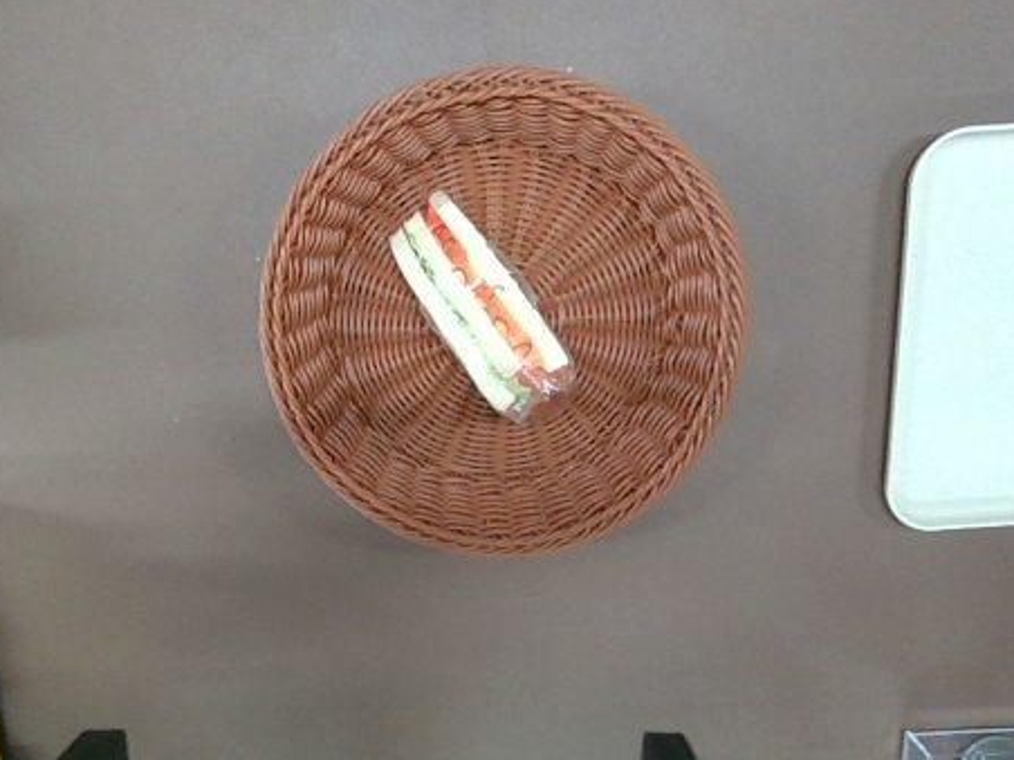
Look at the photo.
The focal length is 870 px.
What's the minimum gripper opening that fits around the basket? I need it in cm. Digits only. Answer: 29
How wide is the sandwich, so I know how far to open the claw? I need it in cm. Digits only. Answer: 5
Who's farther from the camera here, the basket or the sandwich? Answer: basket
